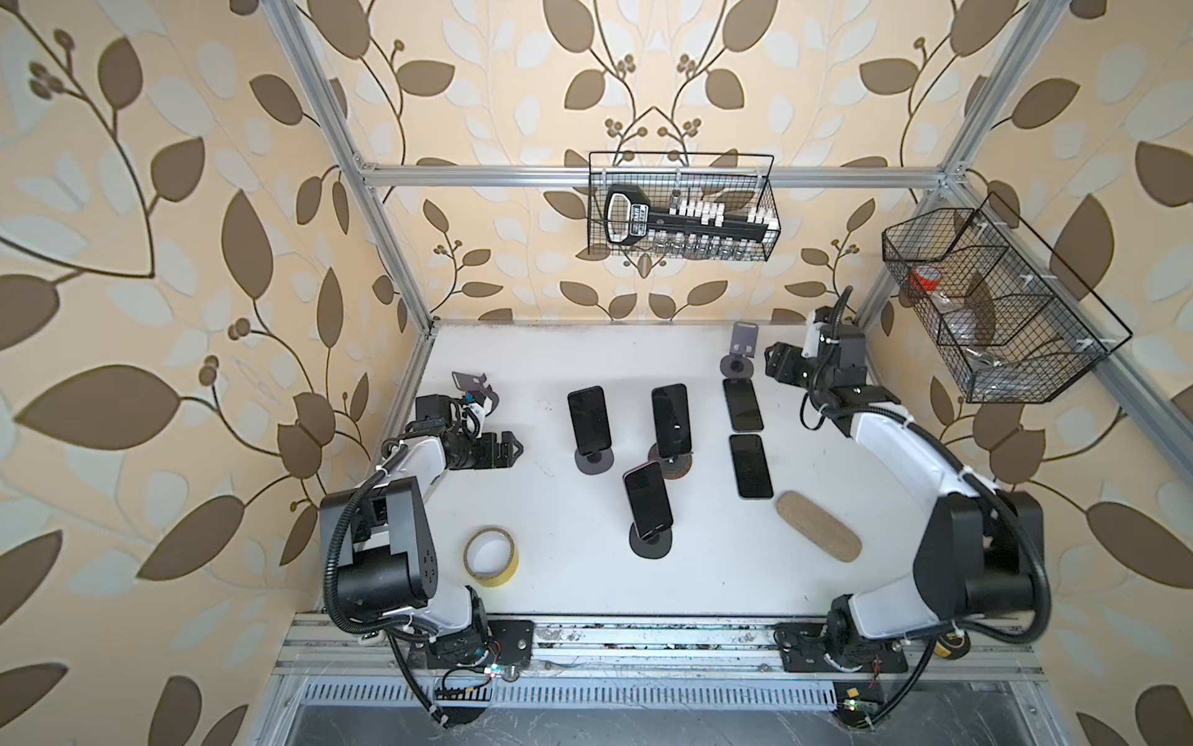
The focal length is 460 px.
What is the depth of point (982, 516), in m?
0.474
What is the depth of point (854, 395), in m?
0.642
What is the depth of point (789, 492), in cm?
90.8
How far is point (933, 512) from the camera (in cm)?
46.3
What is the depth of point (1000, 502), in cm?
43.6
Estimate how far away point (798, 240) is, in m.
1.052
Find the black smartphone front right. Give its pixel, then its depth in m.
(744, 406), 1.058 m
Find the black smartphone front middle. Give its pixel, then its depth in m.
(647, 497), 0.784 m
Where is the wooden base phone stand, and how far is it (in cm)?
(675, 467), 96.4 cm
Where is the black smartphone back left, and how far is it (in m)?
(589, 405), 0.875 m
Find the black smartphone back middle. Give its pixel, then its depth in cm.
(668, 401), 88.0 cm
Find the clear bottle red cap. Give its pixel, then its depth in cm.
(924, 280), 89.4 cm
